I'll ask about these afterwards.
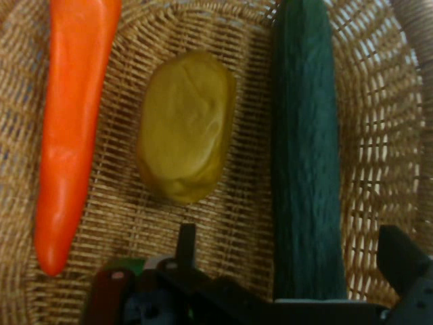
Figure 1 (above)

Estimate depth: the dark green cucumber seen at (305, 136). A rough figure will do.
223 mm.
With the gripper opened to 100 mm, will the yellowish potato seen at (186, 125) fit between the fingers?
Yep.
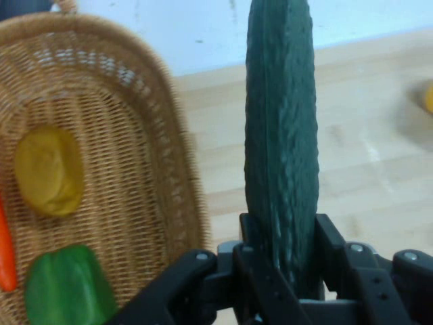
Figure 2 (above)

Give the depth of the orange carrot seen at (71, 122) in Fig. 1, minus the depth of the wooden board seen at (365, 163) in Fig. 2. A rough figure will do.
-198 mm.
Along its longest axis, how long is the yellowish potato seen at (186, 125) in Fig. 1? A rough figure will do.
88 mm.
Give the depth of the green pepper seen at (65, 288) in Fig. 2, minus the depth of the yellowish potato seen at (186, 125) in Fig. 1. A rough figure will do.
117 mm.
